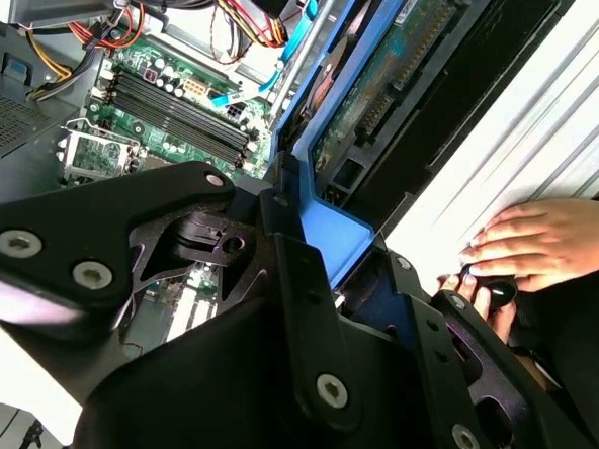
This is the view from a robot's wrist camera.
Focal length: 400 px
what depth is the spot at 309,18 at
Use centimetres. About 27.4 centimetres
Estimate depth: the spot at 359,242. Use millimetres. About 131 millimetres
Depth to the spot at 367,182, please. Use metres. About 0.130 metres
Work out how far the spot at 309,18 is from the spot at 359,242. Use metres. About 0.206 metres
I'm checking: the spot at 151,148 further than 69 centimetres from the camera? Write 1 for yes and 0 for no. 0
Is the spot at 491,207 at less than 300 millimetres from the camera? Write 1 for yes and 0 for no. 0
